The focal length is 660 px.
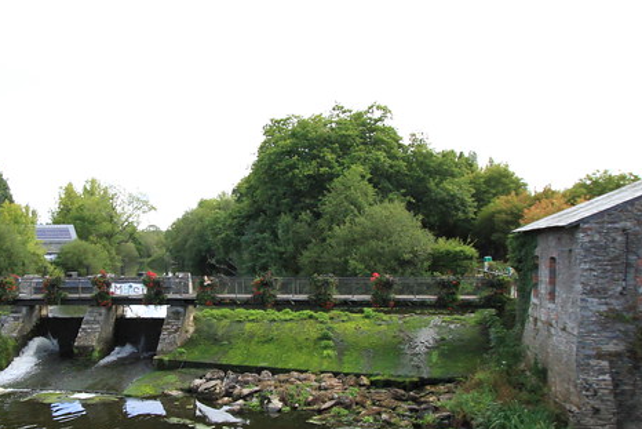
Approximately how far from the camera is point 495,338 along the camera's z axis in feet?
67.3

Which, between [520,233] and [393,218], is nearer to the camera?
[520,233]

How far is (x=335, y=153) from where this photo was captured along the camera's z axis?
33933mm

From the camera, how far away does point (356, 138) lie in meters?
34.7

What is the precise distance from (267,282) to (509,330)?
9.02 metres

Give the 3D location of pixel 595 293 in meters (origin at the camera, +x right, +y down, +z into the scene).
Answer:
(5.47, 1.67, 14.26)

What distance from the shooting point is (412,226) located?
27959 millimetres

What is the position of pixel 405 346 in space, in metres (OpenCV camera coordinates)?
(2.66, 4.32, 21.57)

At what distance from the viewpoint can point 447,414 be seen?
1669 cm

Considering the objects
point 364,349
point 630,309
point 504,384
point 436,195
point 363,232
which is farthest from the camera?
point 436,195

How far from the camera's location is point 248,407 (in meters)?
18.1

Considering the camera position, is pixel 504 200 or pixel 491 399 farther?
pixel 504 200

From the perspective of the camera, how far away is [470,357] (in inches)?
822

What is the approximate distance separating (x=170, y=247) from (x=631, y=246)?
1510 inches

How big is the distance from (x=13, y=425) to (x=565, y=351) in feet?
44.1

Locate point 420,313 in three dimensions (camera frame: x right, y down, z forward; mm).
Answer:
(3436, 3585, 23896)

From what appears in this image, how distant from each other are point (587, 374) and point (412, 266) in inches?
518

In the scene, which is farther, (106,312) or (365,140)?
(365,140)

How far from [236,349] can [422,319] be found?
639 centimetres

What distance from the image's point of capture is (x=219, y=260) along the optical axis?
129 ft

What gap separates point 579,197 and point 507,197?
378cm

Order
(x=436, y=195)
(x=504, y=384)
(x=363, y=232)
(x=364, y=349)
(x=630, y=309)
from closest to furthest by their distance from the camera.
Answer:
(x=630, y=309) < (x=504, y=384) < (x=364, y=349) < (x=363, y=232) < (x=436, y=195)

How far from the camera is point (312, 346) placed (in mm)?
22072
